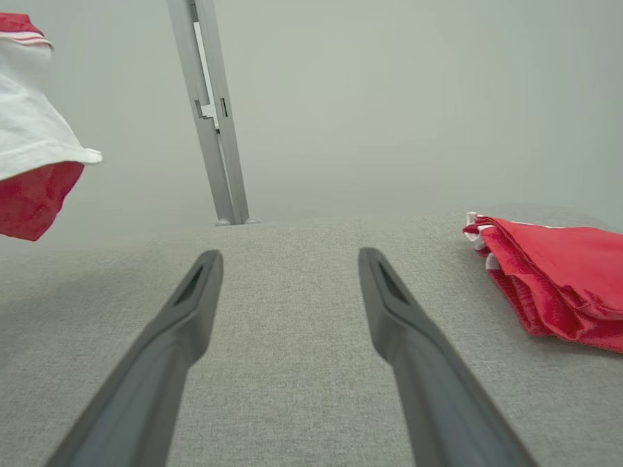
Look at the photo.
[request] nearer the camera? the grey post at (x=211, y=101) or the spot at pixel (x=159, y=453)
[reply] The spot at pixel (x=159, y=453).
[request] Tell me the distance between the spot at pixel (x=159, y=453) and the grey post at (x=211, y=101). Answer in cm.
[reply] 70cm.
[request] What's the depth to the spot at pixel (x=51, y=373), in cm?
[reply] 25cm.
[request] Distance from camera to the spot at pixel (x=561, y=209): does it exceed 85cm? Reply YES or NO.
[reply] NO.
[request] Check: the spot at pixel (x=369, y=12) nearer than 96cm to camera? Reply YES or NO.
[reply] YES.
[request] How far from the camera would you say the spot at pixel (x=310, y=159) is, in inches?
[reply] 28in.
